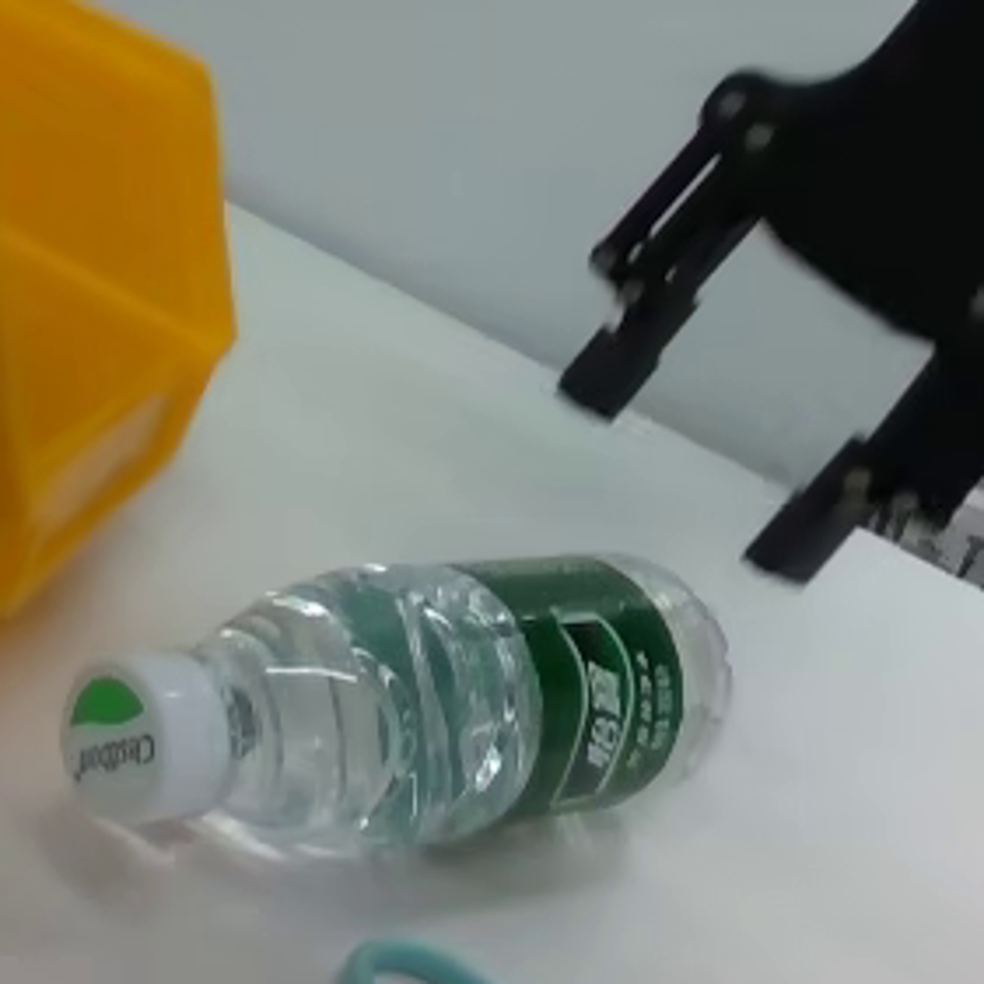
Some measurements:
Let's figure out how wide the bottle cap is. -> About 3.2cm
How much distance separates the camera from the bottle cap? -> About 39.8cm
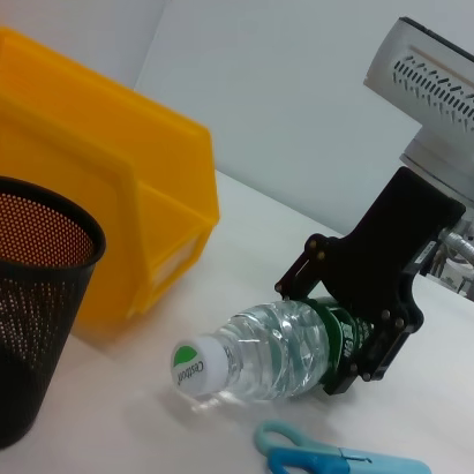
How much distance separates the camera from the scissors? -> About 40.3cm
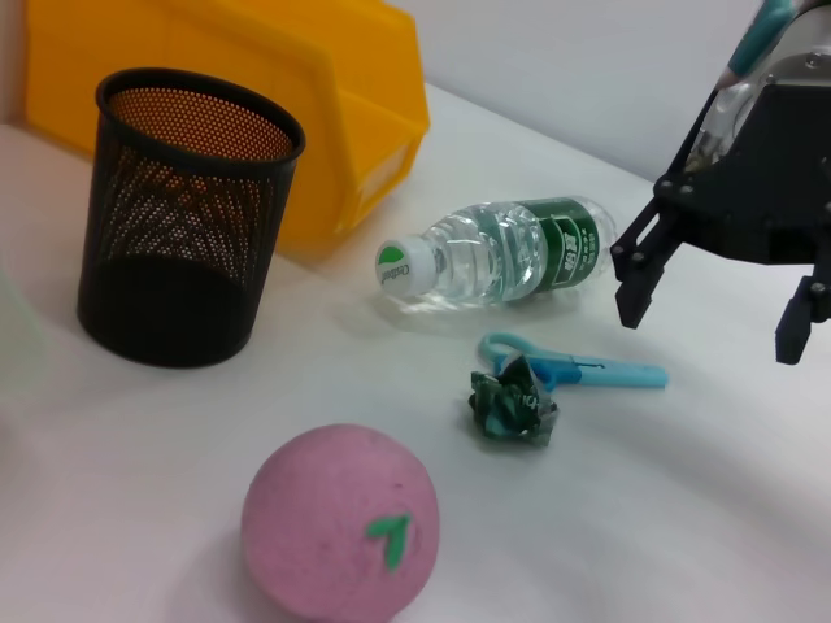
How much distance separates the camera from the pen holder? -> About 29.0cm
